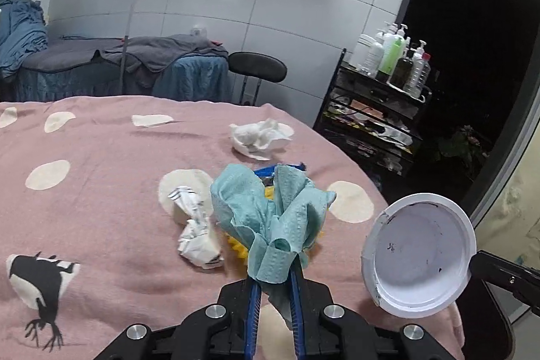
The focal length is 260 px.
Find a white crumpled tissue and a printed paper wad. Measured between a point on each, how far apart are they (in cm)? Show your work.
White crumpled tissue: pixel (260, 138), depth ~ 31.9 cm
Printed paper wad: pixel (197, 235), depth ~ 22.9 cm
Difference in the image plane ~ 12.1 cm
Depth difference = 31.9 - 22.9 = 9.0 cm
Straight-line distance = sqrt(difference in the image plane**2 + depth difference**2) = sqrt(12.1**2 + 9.0**2) = 15.1 cm
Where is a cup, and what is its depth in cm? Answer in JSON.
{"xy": [417, 256], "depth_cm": 17.3}
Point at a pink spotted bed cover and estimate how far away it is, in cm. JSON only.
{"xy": [86, 218], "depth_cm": 19.6}
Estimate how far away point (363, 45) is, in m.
0.866
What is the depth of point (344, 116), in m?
0.762
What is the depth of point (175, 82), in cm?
84.1
